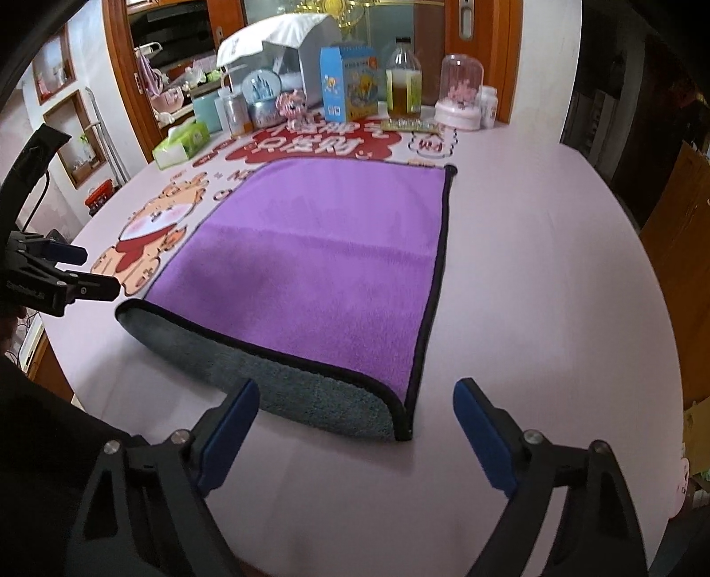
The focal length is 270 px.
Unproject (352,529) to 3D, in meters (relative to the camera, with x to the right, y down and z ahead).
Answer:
(-0.002, 0.138, 0.125)

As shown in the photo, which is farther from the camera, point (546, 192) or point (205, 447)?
point (546, 192)

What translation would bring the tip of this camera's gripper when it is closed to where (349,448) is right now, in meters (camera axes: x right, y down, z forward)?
(-0.006, 0.055, 0.027)

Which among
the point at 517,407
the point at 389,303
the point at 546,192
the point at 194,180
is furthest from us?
the point at 194,180

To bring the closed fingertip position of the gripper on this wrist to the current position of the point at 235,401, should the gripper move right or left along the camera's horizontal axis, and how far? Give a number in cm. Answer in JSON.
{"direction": "left", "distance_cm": 4.5}

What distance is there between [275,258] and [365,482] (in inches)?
8.07

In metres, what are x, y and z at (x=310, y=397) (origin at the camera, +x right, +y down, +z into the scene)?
(-0.028, 0.058, 0.161)

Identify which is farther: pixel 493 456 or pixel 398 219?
pixel 398 219

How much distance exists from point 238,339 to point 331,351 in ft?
0.23

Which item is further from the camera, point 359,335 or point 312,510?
point 359,335

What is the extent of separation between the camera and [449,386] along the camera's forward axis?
175 mm

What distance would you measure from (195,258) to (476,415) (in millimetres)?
297

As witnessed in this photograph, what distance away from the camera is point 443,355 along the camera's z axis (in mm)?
188

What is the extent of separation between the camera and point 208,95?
0.47m

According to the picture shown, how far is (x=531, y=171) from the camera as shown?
0.35 m

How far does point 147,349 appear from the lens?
8.03 inches

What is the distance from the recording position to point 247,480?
14.4cm

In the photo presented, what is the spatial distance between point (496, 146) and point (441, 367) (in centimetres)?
46.6

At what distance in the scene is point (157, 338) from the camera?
0.19 meters

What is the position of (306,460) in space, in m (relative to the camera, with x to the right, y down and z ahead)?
(-0.032, 0.100, 0.153)

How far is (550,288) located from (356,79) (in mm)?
520

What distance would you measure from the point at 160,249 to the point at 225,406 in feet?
1.03

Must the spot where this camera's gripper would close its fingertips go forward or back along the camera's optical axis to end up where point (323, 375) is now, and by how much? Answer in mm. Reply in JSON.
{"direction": "forward", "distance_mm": 37}

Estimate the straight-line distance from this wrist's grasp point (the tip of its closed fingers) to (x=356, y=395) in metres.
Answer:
0.03

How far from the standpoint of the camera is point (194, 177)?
40.0 centimetres

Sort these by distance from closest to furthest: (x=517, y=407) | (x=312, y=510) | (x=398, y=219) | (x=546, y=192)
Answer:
(x=312, y=510) < (x=517, y=407) < (x=398, y=219) < (x=546, y=192)

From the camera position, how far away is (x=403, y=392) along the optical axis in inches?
6.78
